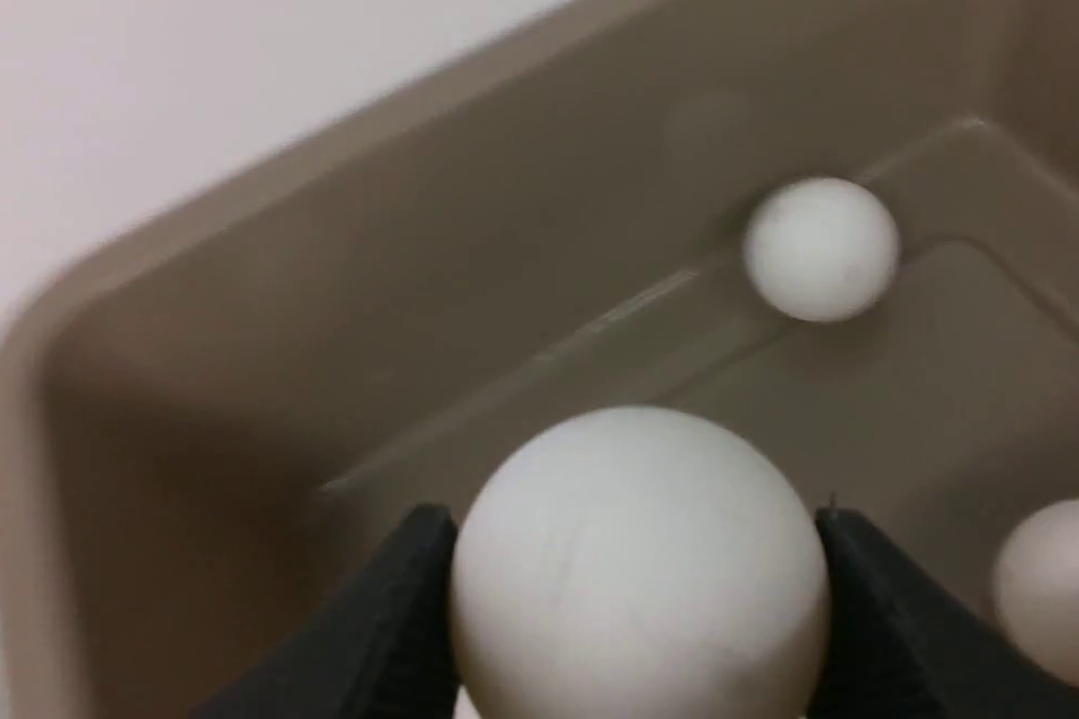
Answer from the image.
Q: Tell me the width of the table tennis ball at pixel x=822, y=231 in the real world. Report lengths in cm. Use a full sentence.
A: Measured across, the table tennis ball at pixel x=822, y=231 comes to 4.1 cm.
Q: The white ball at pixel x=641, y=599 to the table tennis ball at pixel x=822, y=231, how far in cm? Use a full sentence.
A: The Euclidean distance from the white ball at pixel x=641, y=599 to the table tennis ball at pixel x=822, y=231 measures 19.4 cm.
